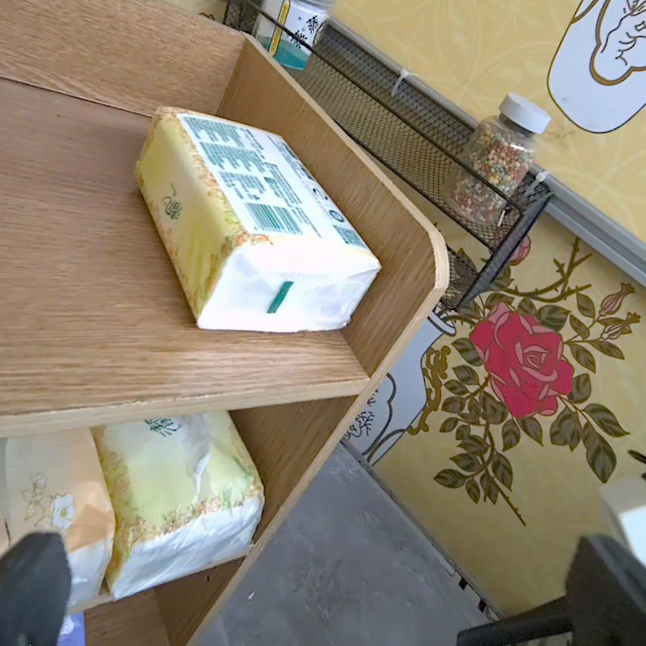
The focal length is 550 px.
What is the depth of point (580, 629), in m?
0.093
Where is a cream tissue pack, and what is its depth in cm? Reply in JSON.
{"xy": [275, 265], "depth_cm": 24.6}
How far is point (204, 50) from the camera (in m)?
0.407
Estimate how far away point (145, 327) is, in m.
0.241
